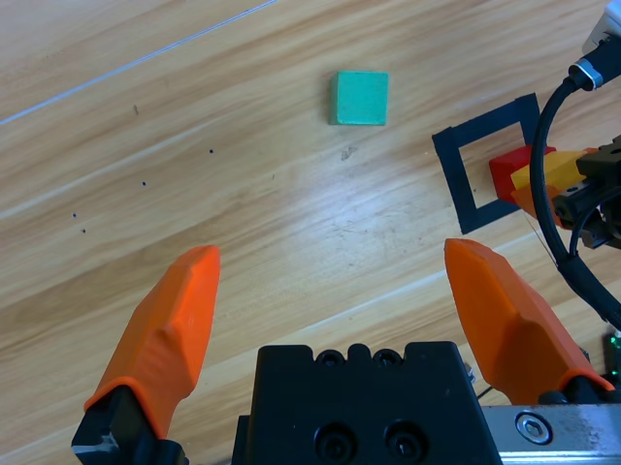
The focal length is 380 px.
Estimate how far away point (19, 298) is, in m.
0.355
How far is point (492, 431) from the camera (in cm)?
6.5
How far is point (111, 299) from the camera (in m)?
0.363
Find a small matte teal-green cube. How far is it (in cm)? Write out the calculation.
Location: (359, 92)
Edges: (359, 71), (359, 124)
Size in the image = 124 - 71 = 53 px
True size ≈ 4.0 cm
Distance = focal length × true size / size in the image = 380 × 4.0 / 53 = 28.7 cm
